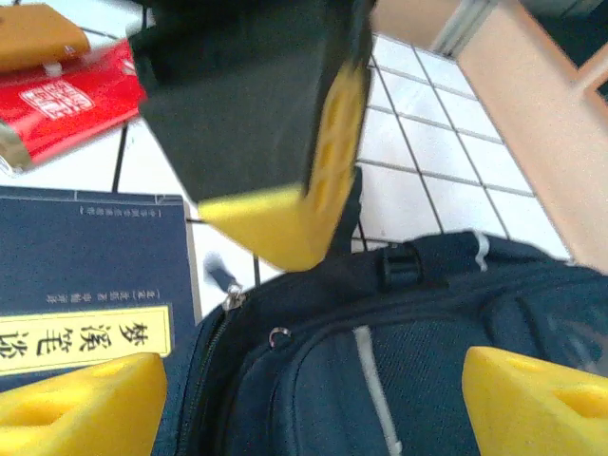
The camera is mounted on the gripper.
To move the notebook at x=96, y=285 toward the frame edge it is already nearest, should the wrist yaw left or right?
Options: left | right

right

To shove the yellow title label at x=70, y=339 toward the middle of the image, which side of it do you press on, left or right?
Options: right | left

left

